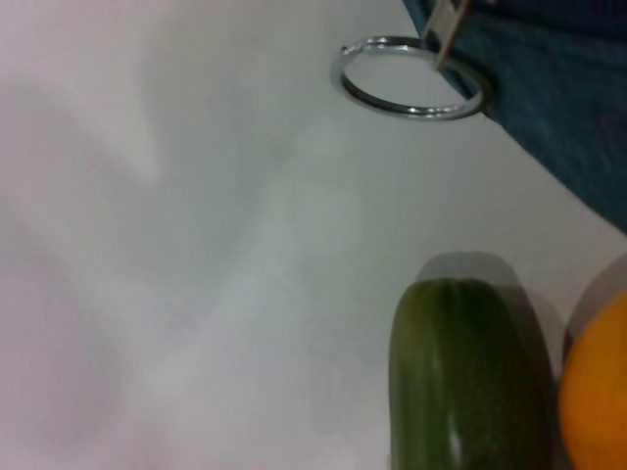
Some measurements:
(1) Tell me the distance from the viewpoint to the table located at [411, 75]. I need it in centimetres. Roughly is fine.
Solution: 22 centimetres or so.
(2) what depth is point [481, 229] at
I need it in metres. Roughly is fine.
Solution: Looks like 0.21 metres.
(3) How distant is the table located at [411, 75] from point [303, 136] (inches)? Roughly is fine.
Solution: My estimate is 2 inches.
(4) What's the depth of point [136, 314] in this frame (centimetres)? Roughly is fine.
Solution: 25 centimetres from the camera.
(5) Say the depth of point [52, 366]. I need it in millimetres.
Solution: It's roughly 259 millimetres from the lens.
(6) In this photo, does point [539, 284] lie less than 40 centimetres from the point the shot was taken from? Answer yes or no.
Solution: yes
